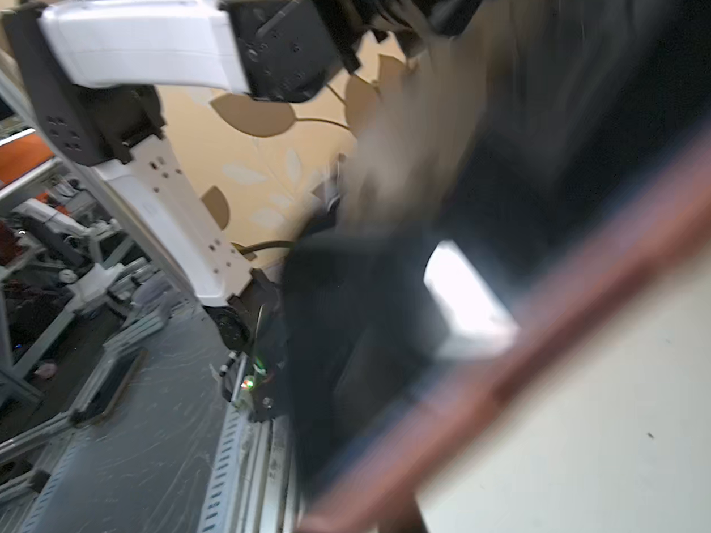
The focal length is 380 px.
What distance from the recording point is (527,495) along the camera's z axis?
12.23 inches

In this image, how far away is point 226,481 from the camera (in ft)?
1.541

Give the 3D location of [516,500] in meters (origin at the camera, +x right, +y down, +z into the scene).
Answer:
(0.133, 0.179, 0.311)

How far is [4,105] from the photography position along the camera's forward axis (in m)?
0.786

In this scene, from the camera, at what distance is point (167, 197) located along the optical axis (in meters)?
0.402

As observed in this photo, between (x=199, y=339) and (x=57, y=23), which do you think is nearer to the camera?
(x=57, y=23)

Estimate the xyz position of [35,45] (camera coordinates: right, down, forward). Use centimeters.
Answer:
(-24.5, -15.9, 29.4)

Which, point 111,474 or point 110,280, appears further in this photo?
point 110,280

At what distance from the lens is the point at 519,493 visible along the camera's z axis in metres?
0.314

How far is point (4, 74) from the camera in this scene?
2.019 ft

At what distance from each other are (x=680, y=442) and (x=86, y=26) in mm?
526

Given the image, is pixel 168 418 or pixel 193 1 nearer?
pixel 193 1

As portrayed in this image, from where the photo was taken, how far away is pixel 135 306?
1103 millimetres

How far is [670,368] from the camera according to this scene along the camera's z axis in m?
0.324

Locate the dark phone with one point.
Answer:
[392, 342]

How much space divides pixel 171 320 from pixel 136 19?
0.761m

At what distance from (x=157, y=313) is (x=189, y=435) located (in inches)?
17.09

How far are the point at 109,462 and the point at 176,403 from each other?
0.411 feet

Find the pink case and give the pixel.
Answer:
[570,307]
